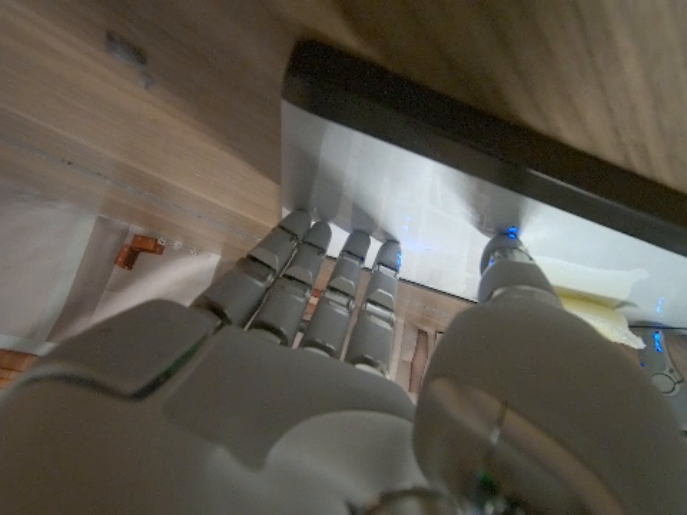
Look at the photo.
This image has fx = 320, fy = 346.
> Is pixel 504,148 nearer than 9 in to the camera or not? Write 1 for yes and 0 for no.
1
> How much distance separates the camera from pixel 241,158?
8.8 in
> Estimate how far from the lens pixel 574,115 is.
4.4 in
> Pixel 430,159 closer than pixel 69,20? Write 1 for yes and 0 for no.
1
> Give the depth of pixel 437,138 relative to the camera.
4.3 in
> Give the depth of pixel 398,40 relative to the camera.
4.0 in
